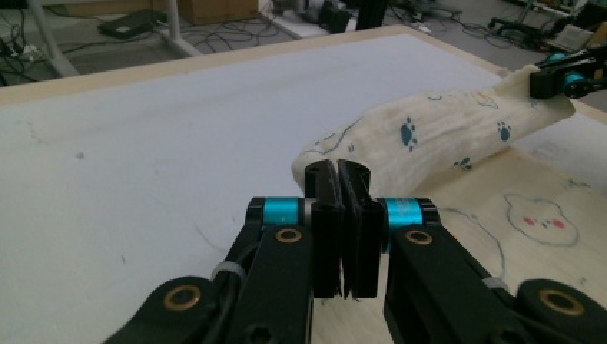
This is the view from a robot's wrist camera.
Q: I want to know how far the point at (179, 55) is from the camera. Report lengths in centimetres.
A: It's 175.8 cm away.
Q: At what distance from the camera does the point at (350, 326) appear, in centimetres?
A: I'd estimate 16.3 cm.
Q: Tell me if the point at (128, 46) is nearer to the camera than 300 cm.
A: Yes
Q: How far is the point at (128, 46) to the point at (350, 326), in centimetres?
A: Around 207.4 cm.
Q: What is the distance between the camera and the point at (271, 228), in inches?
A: 2.9 in, roughly.
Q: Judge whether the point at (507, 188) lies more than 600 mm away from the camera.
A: No
